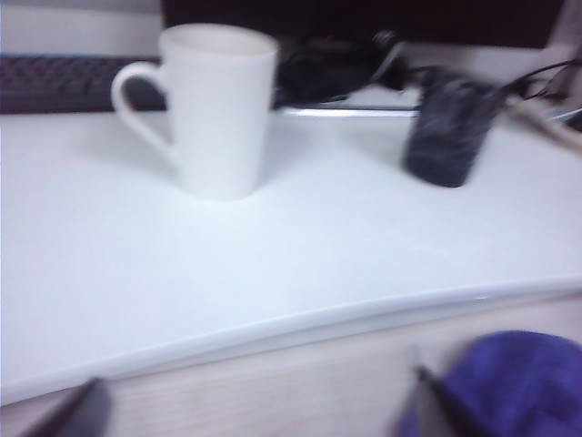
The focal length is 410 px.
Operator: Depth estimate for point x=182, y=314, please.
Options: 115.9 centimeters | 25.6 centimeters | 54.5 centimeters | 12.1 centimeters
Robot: 25.6 centimeters
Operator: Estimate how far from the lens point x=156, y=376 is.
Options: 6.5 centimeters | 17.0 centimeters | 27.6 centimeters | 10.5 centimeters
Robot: 27.6 centimeters
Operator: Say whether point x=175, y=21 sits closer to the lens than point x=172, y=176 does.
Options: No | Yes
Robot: No
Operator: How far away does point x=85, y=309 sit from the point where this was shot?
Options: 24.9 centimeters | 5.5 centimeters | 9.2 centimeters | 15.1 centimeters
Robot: 24.9 centimeters
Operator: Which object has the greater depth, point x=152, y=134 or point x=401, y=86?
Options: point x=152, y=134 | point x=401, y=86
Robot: point x=401, y=86
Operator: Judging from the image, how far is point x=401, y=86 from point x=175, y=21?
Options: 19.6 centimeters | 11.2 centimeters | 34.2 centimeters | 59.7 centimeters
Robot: 34.2 centimeters
